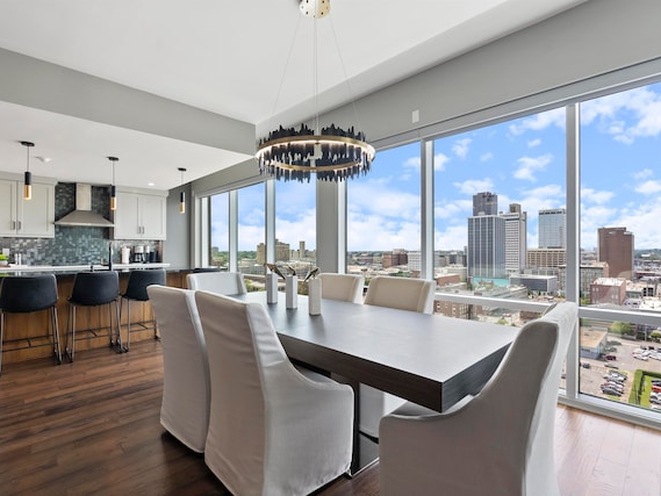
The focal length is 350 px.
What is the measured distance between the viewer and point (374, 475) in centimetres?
186

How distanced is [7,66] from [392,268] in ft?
13.3

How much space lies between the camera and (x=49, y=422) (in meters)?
2.27

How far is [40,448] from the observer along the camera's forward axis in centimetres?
197

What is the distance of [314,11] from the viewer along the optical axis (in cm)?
245

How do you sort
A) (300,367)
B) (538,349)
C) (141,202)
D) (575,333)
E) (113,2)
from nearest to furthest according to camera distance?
(538,349) → (300,367) → (113,2) → (575,333) → (141,202)

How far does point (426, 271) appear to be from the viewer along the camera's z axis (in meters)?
3.67

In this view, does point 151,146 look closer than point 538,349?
No

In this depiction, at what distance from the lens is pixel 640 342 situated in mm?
2532

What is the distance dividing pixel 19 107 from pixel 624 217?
4918 mm

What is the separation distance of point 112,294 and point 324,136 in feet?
10.3

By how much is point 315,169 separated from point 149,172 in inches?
150

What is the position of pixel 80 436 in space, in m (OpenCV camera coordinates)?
(-1.55, 1.17, 2.11)

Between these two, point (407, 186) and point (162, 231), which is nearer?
point (407, 186)

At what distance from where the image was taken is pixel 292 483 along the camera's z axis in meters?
1.56

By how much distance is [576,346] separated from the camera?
2774mm

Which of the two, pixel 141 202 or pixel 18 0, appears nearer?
pixel 18 0

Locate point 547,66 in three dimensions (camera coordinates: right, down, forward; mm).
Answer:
(1652, -1385, 2772)

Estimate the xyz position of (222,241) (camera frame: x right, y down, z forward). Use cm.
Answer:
(-216, -14, 689)

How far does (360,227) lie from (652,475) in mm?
3113

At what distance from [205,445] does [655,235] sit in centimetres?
320

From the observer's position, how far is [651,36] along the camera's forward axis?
236 centimetres

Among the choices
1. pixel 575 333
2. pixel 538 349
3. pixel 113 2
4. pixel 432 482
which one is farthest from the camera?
pixel 575 333
